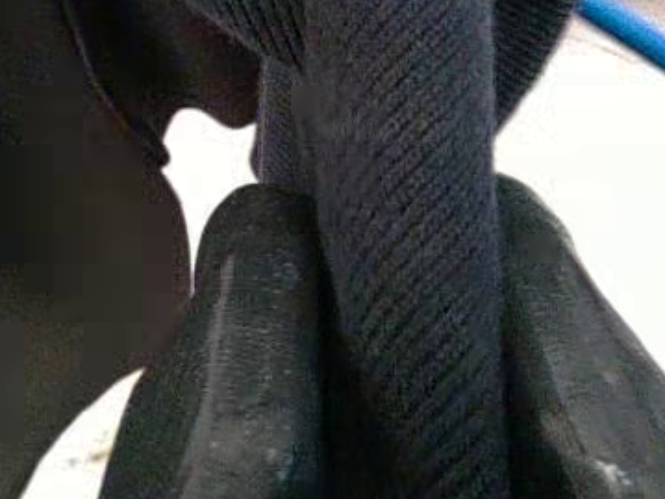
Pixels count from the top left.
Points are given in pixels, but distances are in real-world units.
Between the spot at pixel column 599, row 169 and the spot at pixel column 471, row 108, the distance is 99.1 cm.
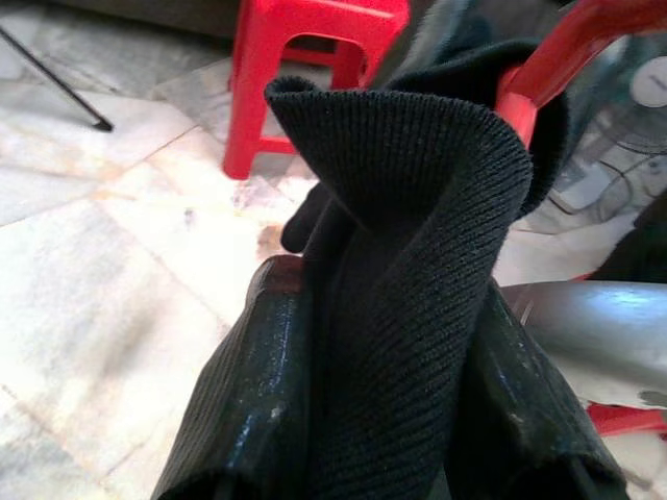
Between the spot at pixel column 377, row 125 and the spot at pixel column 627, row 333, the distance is 32.3 cm.
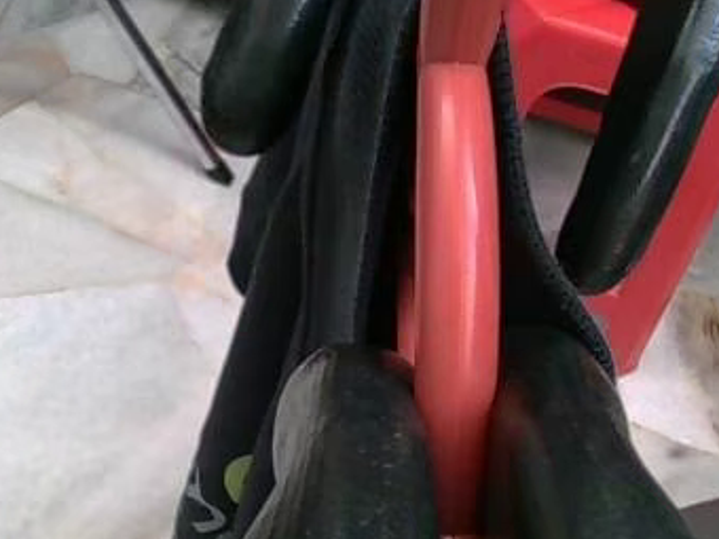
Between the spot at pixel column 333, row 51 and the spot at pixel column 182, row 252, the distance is 102.1 cm.
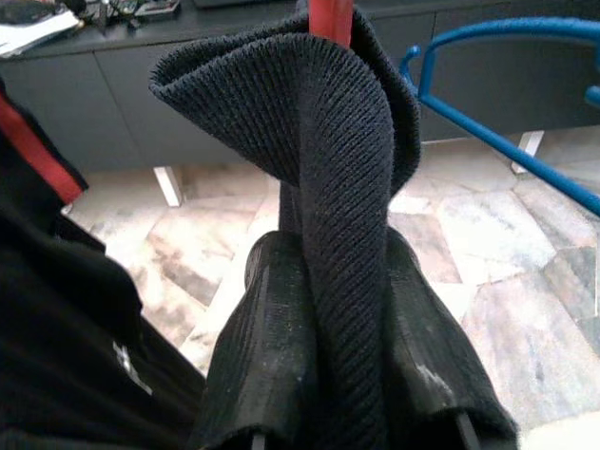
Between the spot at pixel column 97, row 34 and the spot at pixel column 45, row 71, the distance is 14.9 cm.
